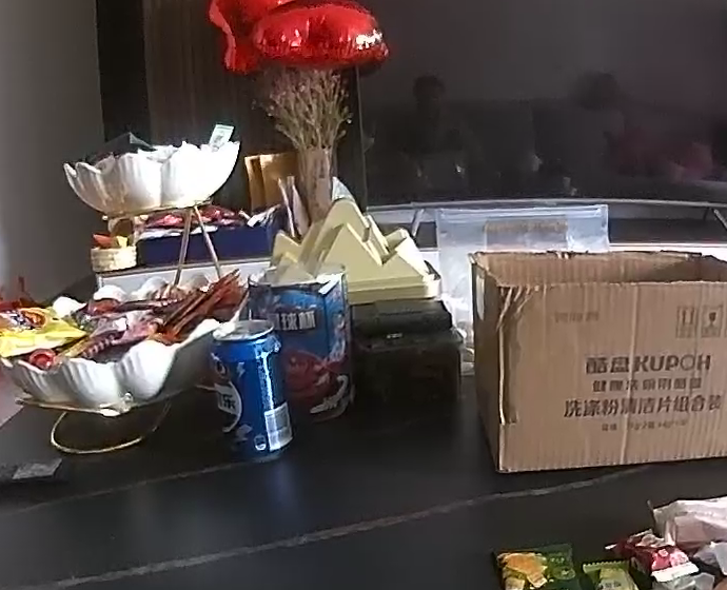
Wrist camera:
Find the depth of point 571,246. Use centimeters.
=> Its depth is about 72.7 centimeters.
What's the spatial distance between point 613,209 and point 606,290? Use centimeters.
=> roughly 156.8 centimeters
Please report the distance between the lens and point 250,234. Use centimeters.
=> Looks like 167.5 centimeters.
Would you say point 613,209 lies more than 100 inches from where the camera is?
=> no
